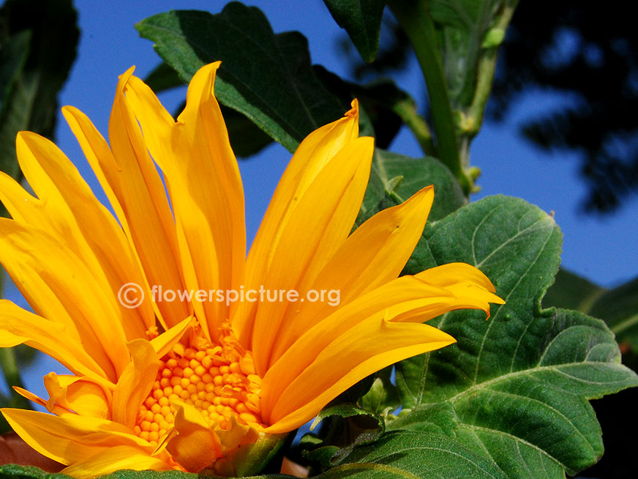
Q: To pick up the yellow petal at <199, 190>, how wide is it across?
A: 1.5 cm
